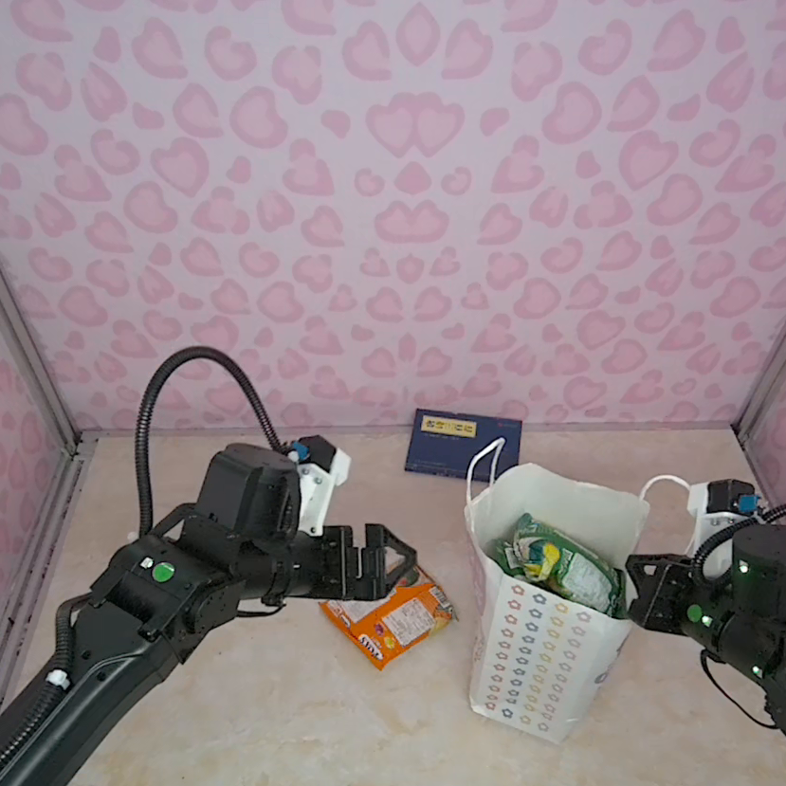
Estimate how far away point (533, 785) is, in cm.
85.2
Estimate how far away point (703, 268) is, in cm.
103.9
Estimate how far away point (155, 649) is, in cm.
46.8
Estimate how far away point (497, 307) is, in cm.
108.1
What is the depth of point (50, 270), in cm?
101.7
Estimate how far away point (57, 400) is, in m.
1.187
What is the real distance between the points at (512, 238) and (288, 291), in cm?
33.3
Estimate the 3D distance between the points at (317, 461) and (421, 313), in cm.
53.2
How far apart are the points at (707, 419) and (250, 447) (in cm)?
99.4
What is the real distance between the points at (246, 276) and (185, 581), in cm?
66.9
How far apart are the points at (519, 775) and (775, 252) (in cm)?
81.5
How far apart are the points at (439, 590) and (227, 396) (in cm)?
49.9
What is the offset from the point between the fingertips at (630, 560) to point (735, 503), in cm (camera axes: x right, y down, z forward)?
5.0, -6.0, -11.3
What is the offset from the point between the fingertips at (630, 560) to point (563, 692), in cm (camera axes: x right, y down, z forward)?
-4.9, 15.6, 7.1
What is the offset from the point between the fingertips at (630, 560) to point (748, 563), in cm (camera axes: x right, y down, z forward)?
1.3, -1.8, -20.4
